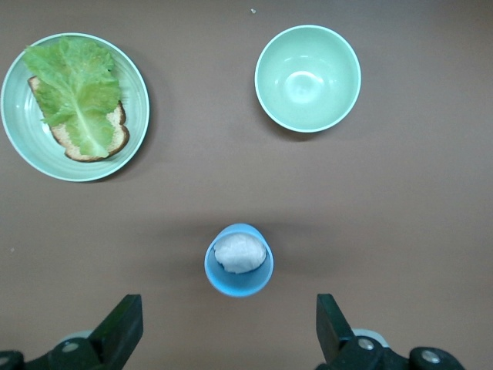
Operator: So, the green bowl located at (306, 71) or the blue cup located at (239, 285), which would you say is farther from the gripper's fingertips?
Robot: The green bowl
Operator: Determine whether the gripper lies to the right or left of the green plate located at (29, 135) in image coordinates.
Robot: Right
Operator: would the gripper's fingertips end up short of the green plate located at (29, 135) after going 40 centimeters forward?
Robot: Nope
